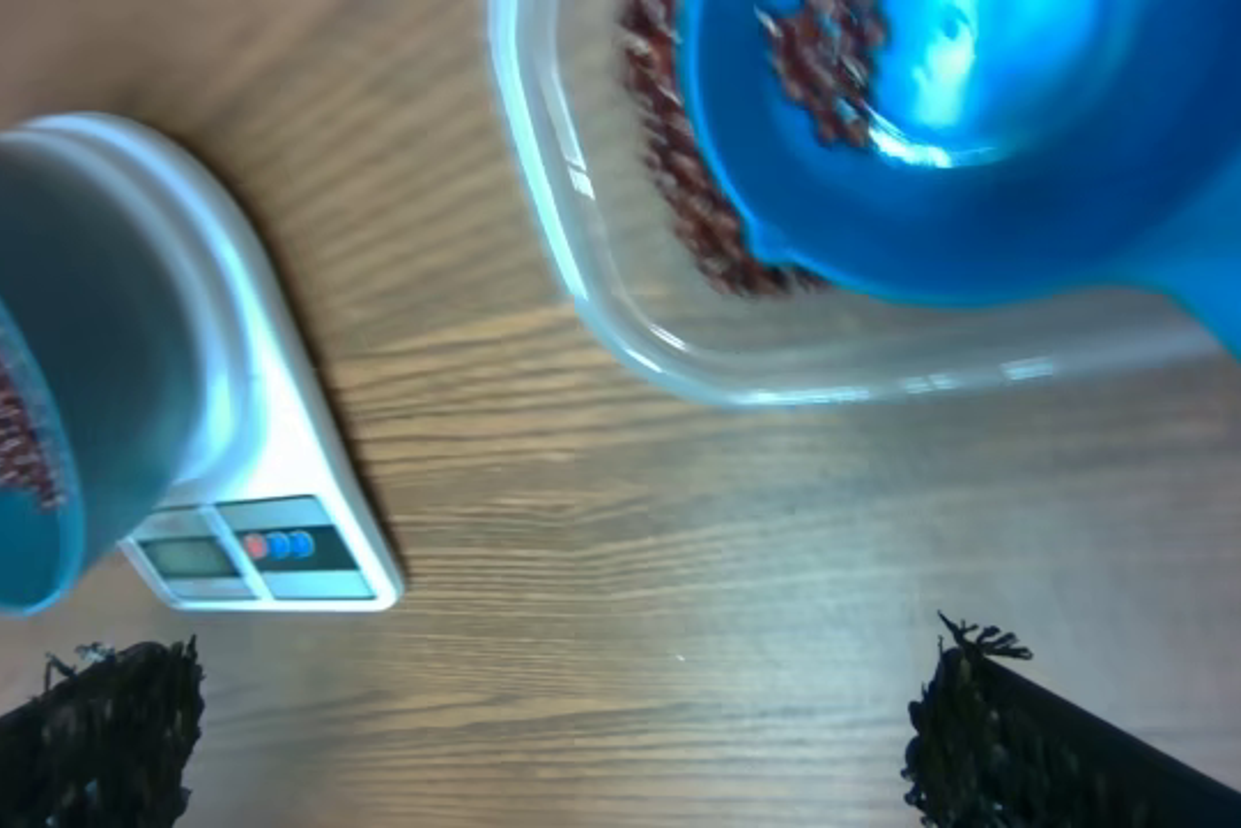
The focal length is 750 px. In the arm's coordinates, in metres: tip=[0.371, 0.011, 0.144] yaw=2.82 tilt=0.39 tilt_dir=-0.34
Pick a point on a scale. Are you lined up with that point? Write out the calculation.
Scale: at (260, 539)
Spot straight below the gripper: (762, 336)
Offset right in the image ≈ -0.200 m
Offset up in the image ≈ -0.113 m
Image right, in the arm's axes = (cos(yaw), sin(yaw)) = (cos(2.82), sin(2.82)) = (-0.949, 0.316)
Image up, in the arm's axes = (-sin(yaw), cos(yaw)) = (-0.316, -0.949)
Move = offset right × image right + offset up × image up = -0.200 × (-0.949, 0.316) + (-0.113) × (-0.316, -0.949) = (0.226, 0.044) m
Target = tip + move = (0.371, 0.011) + (0.226, 0.044) = (0.597, 0.055) m
Distance to move = √(0.226² + 0.044²) = 0.230 m
Lined up (within 0.02 m)? 0.230 ≥ 0.02, so no
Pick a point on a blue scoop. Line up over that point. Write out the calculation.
Blue scoop: at (1067, 171)
Spot straight below the gripper: (762, 336)
Offset right in the image ≈ 0.058 m
Offset up in the image ≈ 0.056 m
Image right, in the arm's axes = (cos(yaw), sin(yaw)) = (cos(2.82), sin(2.82)) = (-0.949, 0.316)
Image up, in the arm's axes = (-sin(yaw), cos(yaw)) = (-0.316, -0.949)
Move = offset right × image right + offset up × image up = 0.058 × (-0.949, 0.316) + 0.056 × (-0.316, -0.949) = (-0.073, -0.035) m
Target = tip + move = (0.371, 0.011) + (-0.073, -0.035) = (0.298, -0.024) m
Distance to move = √((-0.073)² + (-0.035)²) = 0.081 m
Lined up already (within 0.02 m)? 0.081 ≥ 0.02, so no
